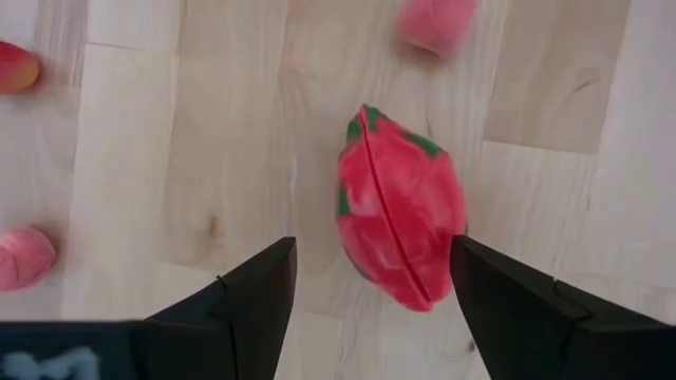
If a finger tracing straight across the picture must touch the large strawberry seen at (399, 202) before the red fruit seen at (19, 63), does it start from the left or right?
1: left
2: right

2

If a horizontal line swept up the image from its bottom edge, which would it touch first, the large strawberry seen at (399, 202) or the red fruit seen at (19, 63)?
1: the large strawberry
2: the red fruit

1

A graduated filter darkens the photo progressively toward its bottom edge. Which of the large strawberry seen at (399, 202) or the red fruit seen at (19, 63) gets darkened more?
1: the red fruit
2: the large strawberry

2

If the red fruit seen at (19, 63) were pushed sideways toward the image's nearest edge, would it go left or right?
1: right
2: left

2

